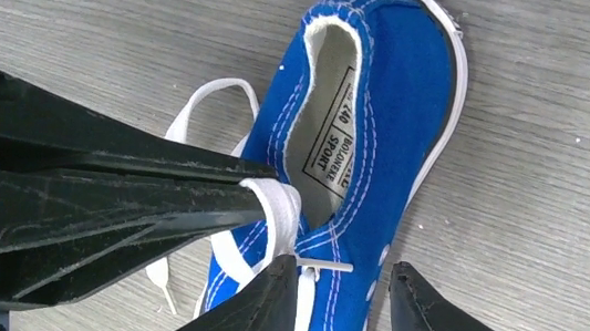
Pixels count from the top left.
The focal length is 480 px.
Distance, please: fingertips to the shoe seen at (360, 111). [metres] 0.048 metres.
